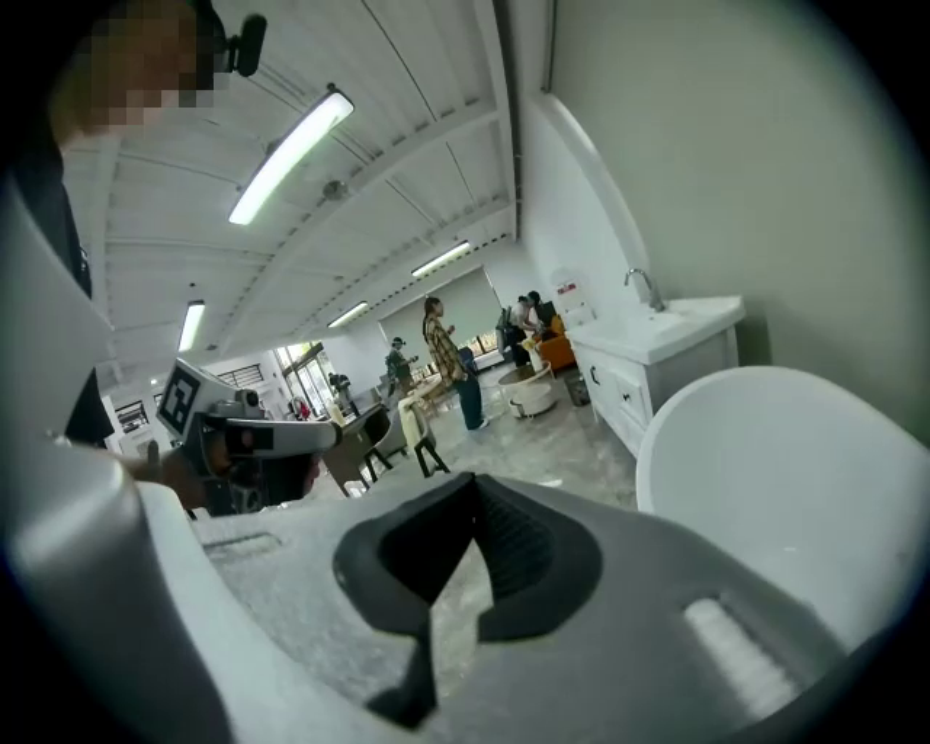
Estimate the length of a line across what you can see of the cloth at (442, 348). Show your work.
Physical size ≈ 74.6 cm
Edges: (428, 320), (457, 378)
Size in pixels = √((457 - 428)² + (378 - 320)²) = 65 px
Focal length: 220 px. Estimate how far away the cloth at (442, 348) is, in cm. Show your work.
Distance from the camera = focal length × physical size / size in pixels = 220 × 74.6 / 65 = 252.5 cm
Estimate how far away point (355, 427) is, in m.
2.168
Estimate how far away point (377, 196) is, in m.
2.085
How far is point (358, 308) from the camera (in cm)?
434.6
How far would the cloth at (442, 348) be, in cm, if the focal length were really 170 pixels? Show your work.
Distance from the camera = focal length × physical size / size in pixels = 170 × 74.6 / 65 = 195.1 cm
